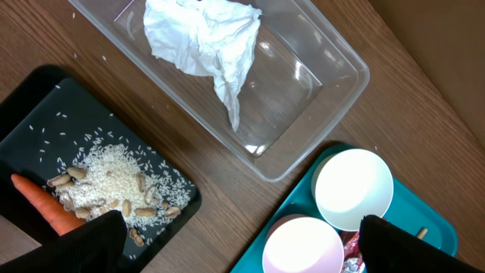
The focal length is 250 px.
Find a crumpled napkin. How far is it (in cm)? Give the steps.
Location: (204, 38)
Edges: (152, 51), (249, 69)
Apparent size = √((249 − 152)² + (69 − 51)²) = 99 px
Physical size ≈ 13.5 cm
Depth = focal length × physical size ÷ apparent size = 250 × 13.5 ÷ 99 = 34.1 cm
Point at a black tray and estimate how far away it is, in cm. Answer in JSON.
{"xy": [31, 120], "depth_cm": 33.5}
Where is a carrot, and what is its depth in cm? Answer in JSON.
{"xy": [42, 205], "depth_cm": 32.6}
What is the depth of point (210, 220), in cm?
37.9
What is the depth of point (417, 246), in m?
0.068
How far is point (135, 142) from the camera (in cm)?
35.3
